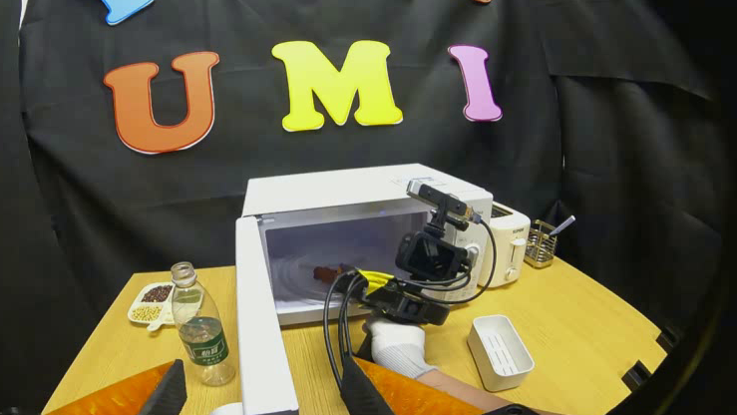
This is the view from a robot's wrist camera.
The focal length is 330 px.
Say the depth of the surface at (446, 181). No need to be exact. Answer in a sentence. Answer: From the look of it, the surface at (446, 181) is 23 inches from the camera.
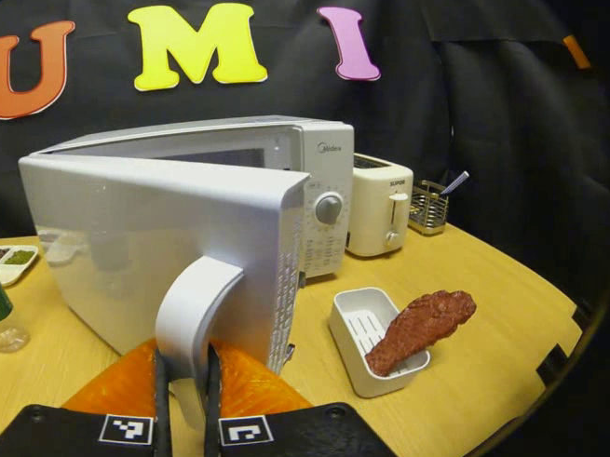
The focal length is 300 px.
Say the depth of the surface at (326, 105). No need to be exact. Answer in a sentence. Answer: From the look of it, the surface at (326, 105) is 30 inches from the camera.
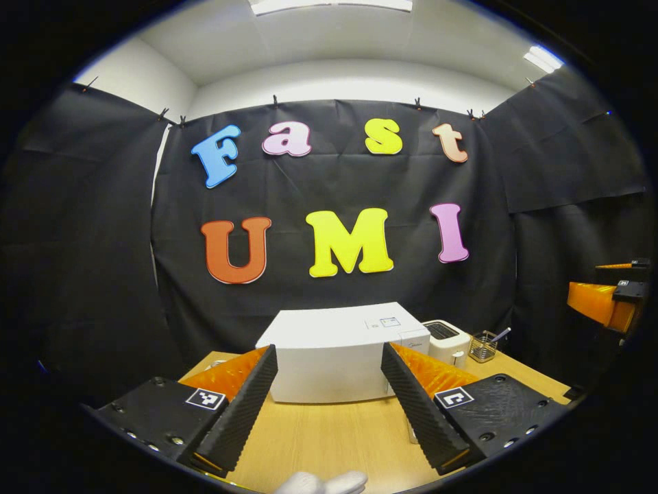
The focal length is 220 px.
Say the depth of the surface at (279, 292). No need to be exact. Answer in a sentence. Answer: From the look of it, the surface at (279, 292) is 32 inches from the camera.
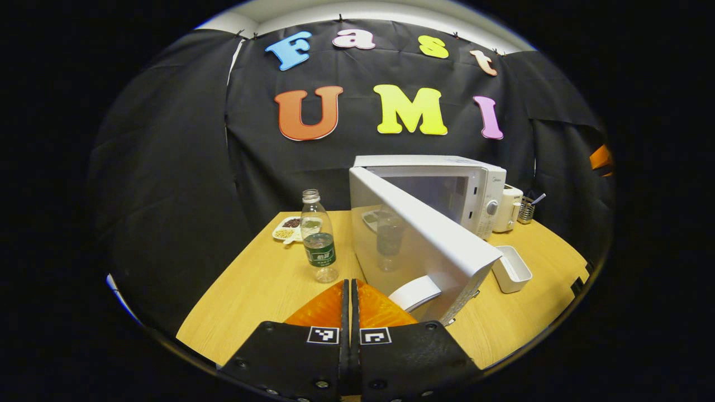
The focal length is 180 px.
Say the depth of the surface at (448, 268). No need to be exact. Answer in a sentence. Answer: From the look of it, the surface at (448, 268) is 4 inches from the camera.
